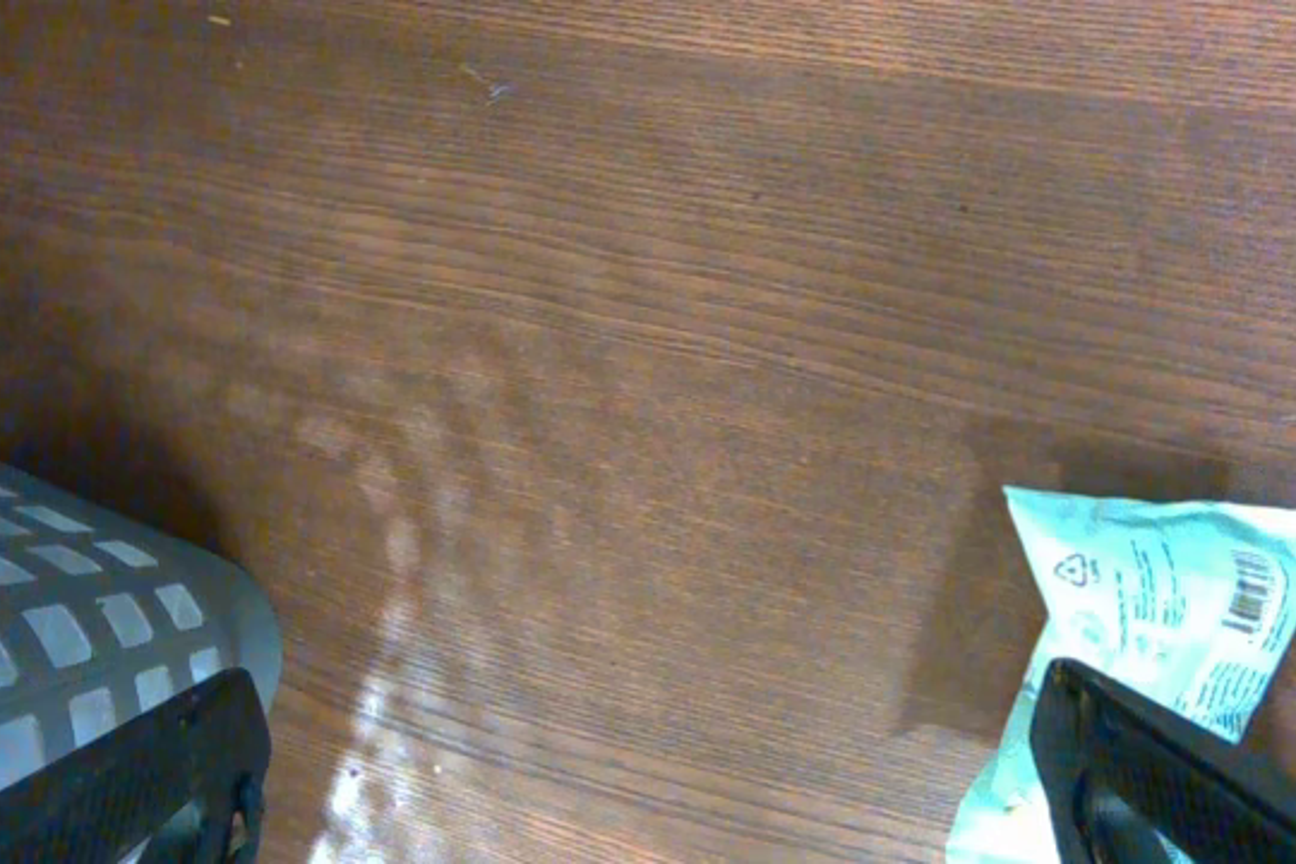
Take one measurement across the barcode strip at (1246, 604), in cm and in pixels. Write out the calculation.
Actual span ≈ 2.1 cm
Edge pixels: (1242, 632), (1255, 556)
Apparent span = √((1255 - 1242)² + (632 - 556)²) = 77 px
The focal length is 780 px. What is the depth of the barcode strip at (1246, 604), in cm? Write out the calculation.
Depth = focal length × actual span / apparent span = 780 × 2.1 / 77 = 21.3 cm
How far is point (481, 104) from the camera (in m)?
0.289
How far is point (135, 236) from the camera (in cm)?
32.4
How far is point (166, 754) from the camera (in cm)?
7.6
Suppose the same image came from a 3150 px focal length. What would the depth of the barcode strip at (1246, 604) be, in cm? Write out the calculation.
Depth = focal length × actual span / apparent span = 3150 × 2.1 / 77 = 85.9 cm
